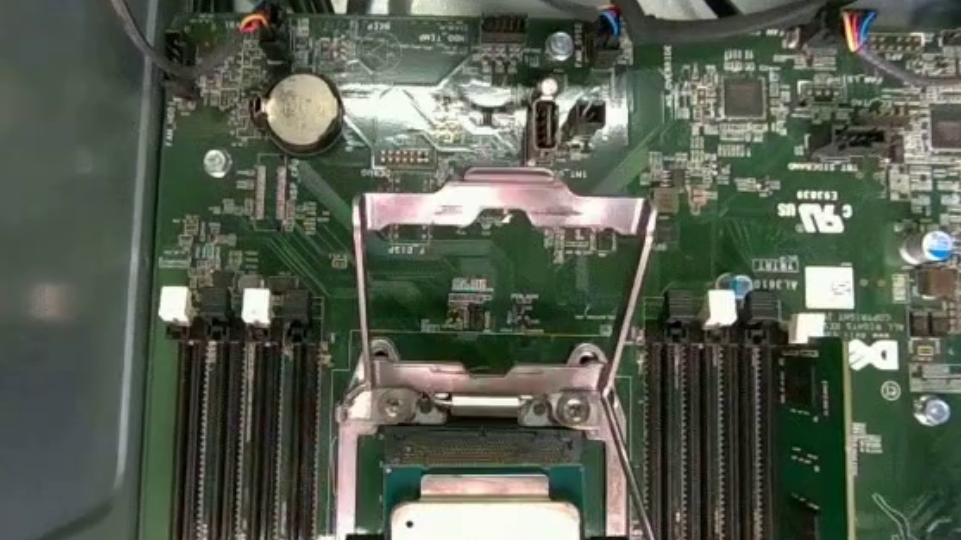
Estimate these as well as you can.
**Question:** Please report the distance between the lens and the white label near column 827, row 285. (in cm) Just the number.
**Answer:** 19

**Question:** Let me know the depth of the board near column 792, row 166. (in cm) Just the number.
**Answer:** 19

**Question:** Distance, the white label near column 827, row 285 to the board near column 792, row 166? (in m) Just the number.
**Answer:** 0.03

